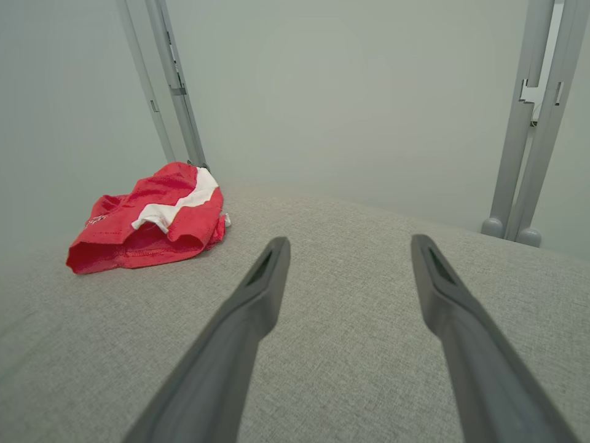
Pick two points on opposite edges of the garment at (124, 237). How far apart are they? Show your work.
Physical size ≈ 21.7 cm
Endpoints: (67, 265), (220, 191)
Apparent size = √((220 − 67)² + (265 − 191)²) = 170 px
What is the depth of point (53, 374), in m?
0.21
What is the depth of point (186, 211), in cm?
34.8
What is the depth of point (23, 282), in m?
0.31
